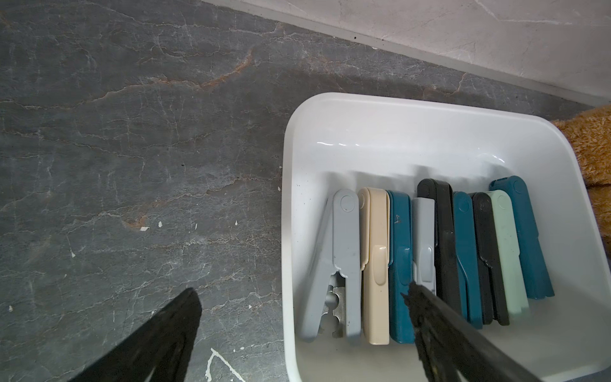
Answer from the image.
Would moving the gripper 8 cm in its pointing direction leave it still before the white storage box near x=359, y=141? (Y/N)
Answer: Y
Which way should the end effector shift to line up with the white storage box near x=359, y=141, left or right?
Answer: Right
